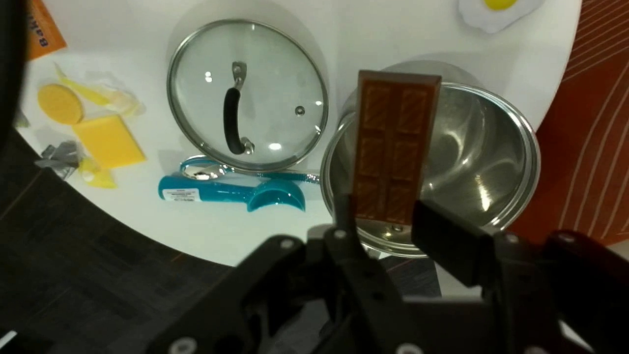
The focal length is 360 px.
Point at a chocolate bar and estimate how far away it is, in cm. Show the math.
Pixel: (393, 143)
Endpoints: (386, 221), (400, 74)
Size in the image = sqrt((400 - 386)**2 + (221 - 74)**2) = 148 px
Physical size ~ 6.9 cm
Depth = focal length * physical size / size in the image = 360 * 6.9 / 148 = 16.8 cm
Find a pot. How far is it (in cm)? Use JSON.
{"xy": [496, 132], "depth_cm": 34.9}
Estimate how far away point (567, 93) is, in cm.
41.2
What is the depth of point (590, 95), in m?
0.394
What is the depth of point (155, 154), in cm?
43.8
